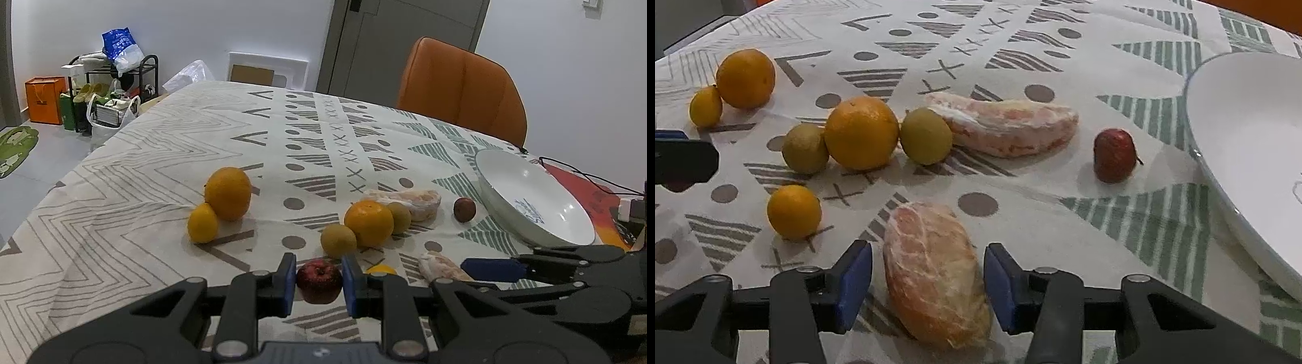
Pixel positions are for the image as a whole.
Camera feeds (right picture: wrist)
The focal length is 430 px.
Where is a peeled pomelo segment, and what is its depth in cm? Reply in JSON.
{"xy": [936, 275], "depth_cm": 12.3}
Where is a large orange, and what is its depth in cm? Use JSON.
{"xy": [861, 133], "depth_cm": 20.4}
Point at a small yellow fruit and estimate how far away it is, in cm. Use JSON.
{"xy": [706, 107], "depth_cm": 25.9}
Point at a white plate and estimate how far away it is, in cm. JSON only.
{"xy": [1269, 137], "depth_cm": 19.6}
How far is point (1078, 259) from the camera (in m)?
0.165
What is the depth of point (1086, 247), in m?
0.169
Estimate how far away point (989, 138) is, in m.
0.214
